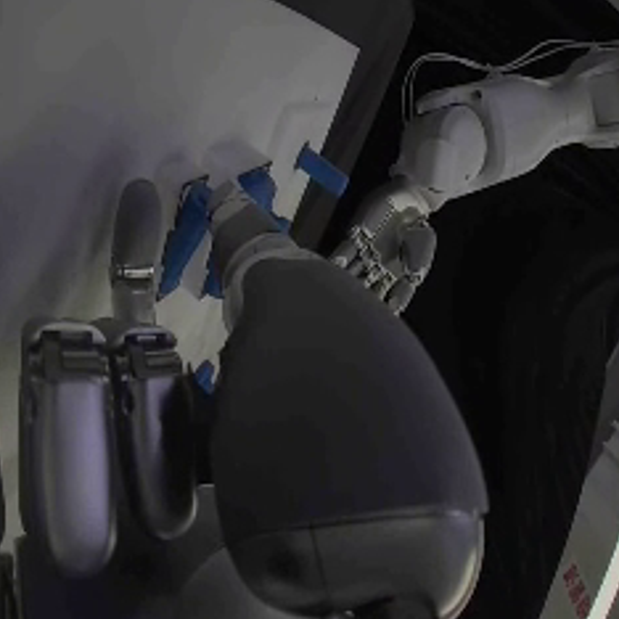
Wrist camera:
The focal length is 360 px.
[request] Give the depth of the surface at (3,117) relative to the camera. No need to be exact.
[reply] 6 centimetres
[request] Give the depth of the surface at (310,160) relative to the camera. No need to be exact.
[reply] 26 centimetres
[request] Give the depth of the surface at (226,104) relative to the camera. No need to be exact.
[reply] 15 centimetres
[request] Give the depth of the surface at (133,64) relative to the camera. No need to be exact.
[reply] 9 centimetres
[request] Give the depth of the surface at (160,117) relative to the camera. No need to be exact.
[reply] 11 centimetres
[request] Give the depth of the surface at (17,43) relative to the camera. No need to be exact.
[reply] 5 centimetres
